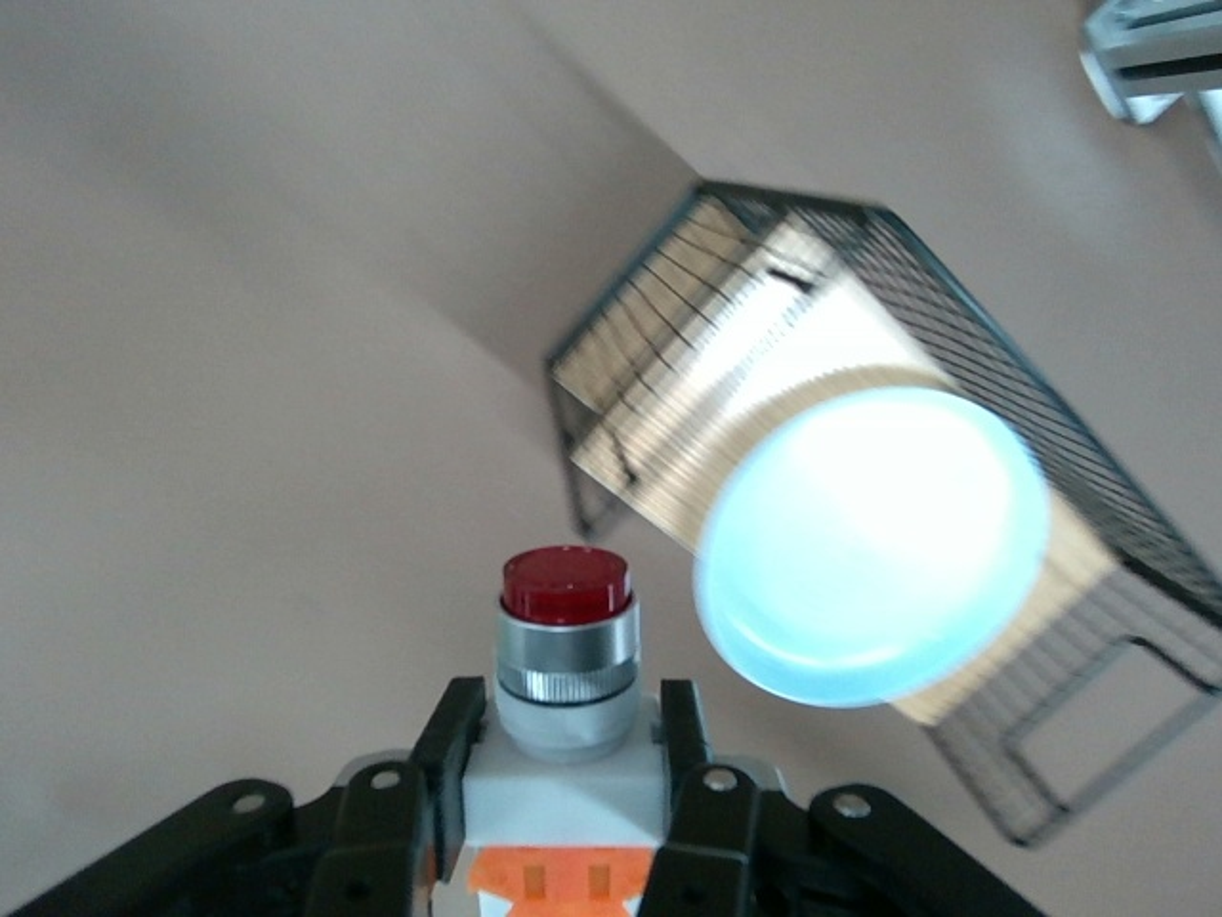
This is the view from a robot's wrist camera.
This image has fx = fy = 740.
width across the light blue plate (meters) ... 0.186
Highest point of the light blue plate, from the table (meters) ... 0.174
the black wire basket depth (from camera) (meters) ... 0.355
